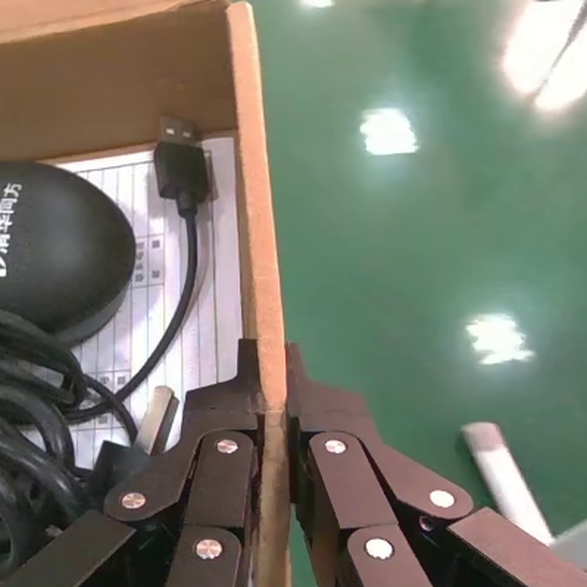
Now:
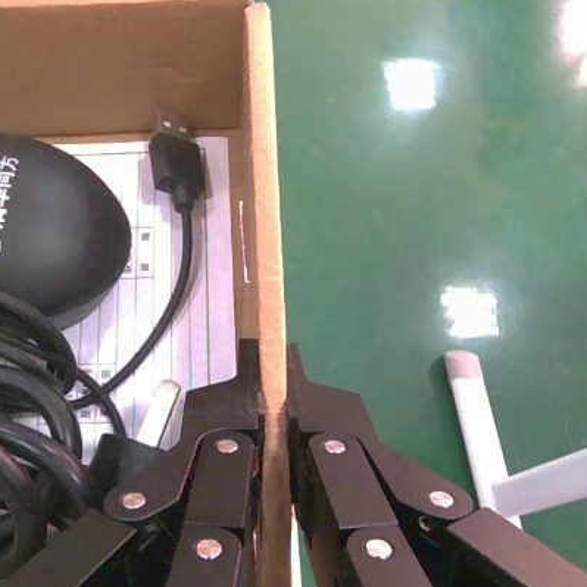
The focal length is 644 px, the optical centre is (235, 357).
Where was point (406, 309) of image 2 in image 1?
[416, 390]
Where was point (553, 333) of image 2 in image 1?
[562, 381]
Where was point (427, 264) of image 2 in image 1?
[426, 342]
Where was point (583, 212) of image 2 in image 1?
[564, 258]
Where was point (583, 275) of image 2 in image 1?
[578, 318]
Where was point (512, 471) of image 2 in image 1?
[552, 526]
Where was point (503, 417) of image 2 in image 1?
[531, 474]
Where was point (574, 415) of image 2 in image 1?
out of view
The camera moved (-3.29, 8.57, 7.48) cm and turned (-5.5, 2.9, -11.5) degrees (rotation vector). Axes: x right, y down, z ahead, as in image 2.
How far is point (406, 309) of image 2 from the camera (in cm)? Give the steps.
Same point in image 1: (416, 390)
Lens distortion: small
With the camera's turn undone = (416, 390) rotated by (5.5, -2.9, 11.5) degrees = (377, 360)
Disparity in y = 360 − 309 = 51 px
Pixels from centre = 360 − 357 = 3 px
Depth = (focal length × move down − pixels from centre × move ahead) / disparity = (644 × 8.57 − 3 × 7.48) / 51 = (5519.08 − 22.44) / 51 = 5496.64 / 51 = 107.8 cm
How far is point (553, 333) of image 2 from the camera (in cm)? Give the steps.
Same point in image 1: (562, 381)
Lens distortion: small
With the camera's turn undone = (562, 381) rotated by (5.5, -2.9, 11.5) degrees = (516, 380)
Disparity in y = 380 − 333 = 47 px
Pixels from centre = 380 − 357 = 23 px
Depth = (focal length × move down − pixels from centre × move ahead) / disparity = (644 × 8.57 − 23 × 7.48) / 47 = (5519.08 − 172.04) / 47 = 5347.04 / 47 = 113.8 cm
